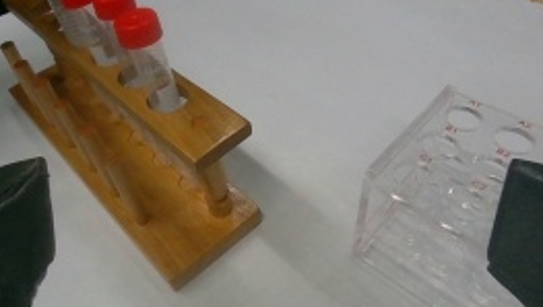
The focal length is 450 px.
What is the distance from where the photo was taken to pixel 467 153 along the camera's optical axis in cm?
21.7

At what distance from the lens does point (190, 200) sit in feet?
0.89

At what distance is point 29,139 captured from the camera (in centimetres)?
33.6

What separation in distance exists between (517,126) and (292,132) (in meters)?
0.14

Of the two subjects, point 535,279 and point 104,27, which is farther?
point 104,27

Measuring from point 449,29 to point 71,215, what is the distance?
34.1 centimetres

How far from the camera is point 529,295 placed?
0.284ft

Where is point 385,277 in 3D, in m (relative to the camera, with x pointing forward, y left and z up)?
(0.252, -0.061, -0.067)

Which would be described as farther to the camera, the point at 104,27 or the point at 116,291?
the point at 116,291

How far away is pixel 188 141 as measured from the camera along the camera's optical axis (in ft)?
0.69

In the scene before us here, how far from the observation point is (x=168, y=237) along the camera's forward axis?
25.5cm

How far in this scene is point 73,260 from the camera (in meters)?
0.26

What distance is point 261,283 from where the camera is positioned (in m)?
0.25

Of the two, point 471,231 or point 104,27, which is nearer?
point 471,231

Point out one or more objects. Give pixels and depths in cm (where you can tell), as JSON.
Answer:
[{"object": "clear rack", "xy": [457, 202]}, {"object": "wooden rack", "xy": [139, 159], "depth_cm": 29.6}]

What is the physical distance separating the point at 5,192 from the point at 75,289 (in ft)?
0.71

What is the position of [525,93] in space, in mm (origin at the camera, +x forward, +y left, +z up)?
(344, -182, 43)

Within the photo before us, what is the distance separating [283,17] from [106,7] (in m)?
0.25
